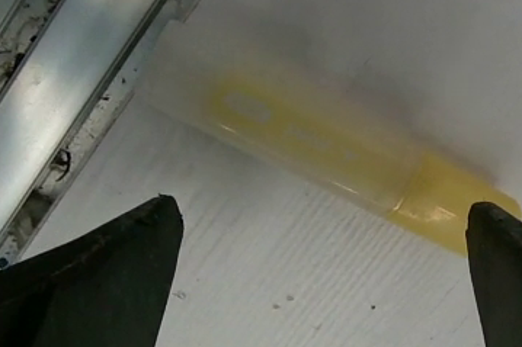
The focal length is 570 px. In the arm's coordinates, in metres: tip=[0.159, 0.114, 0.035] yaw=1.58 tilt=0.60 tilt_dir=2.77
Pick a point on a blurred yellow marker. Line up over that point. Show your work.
Blurred yellow marker: at (322, 143)
Spot straight below the gripper: (311, 193)
Error right in the picture ≈ 0.002 m
Error up in the picture ≈ 0.016 m
Picture right, in the arm's axes = (cos(yaw), sin(yaw)) = (cos(1.58), sin(1.58)) = (-0.009, 1.000)
Picture up, in the arm's axes = (-sin(yaw), cos(yaw)) = (-1.000, -0.009)
Move = error right × picture right + error up × picture up = 0.002 × (-0.009, 1.000) + 0.016 × (-1.000, -0.009) = (-0.016, 0.002) m
New position = tip + move = (0.159, 0.114) + (-0.016, 0.002) = (0.143, 0.116) m
Distance to move = √((-0.016)² + 0.002²) = 0.016 m
Lined up already (within 0.02 m)? 0.016 < 0.02, so yes
